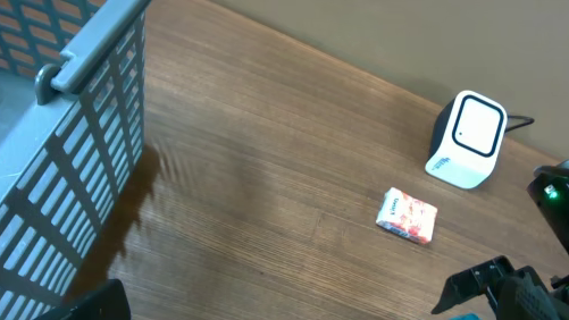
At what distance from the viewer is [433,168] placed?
0.55 metres

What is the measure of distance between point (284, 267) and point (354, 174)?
6.76 inches

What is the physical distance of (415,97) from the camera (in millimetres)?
630

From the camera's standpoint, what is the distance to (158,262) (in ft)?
1.40

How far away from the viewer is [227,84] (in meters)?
0.56

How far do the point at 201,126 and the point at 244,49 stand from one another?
0.534 ft

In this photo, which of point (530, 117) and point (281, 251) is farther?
point (530, 117)

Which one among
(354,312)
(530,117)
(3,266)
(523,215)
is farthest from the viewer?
(530,117)

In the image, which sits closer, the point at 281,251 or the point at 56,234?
the point at 56,234

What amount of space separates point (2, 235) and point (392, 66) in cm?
56.7

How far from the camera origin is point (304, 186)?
19.95 inches

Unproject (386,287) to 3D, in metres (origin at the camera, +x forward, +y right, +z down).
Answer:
(0.462, 0.132, 0.165)

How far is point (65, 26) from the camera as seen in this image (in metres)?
0.38

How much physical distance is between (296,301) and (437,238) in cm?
22.5

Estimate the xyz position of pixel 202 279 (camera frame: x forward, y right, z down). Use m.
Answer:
(0.426, -0.093, 0.137)

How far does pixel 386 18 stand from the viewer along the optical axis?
0.56 meters

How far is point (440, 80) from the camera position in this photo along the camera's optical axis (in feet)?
2.00

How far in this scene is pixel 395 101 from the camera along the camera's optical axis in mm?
617

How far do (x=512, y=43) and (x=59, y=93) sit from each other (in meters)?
0.57

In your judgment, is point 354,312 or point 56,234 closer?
point 56,234

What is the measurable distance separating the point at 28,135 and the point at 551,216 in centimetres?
30.9

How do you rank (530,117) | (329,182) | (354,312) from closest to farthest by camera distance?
(354,312)
(329,182)
(530,117)

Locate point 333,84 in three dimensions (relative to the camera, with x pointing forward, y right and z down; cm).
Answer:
(60.5, 8.1, -12.4)
